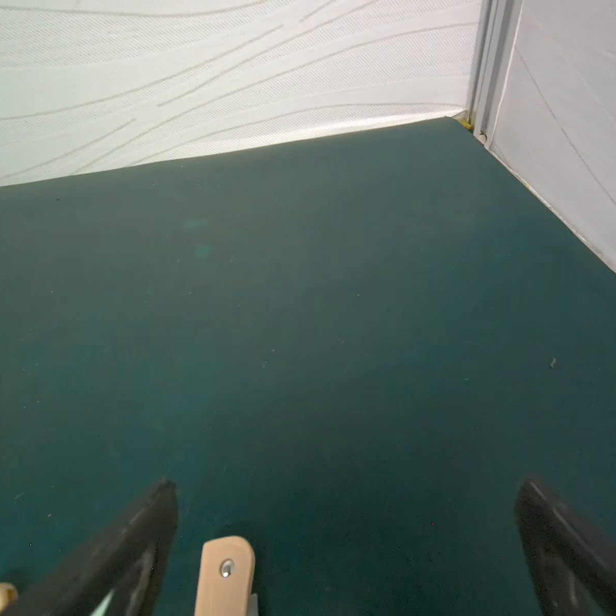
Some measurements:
What horizontal-and-vertical displacement aligns the gripper with the peach knife at (224, 577)?
A: left by 5 cm and down by 7 cm
B: right by 5 cm and down by 7 cm
C: left by 5 cm and up by 7 cm
D: right by 5 cm and up by 7 cm
A
How far away does the peach knife at (224, 577) sit from the point where this was shot?
A: 8 cm
B: 14 cm
B
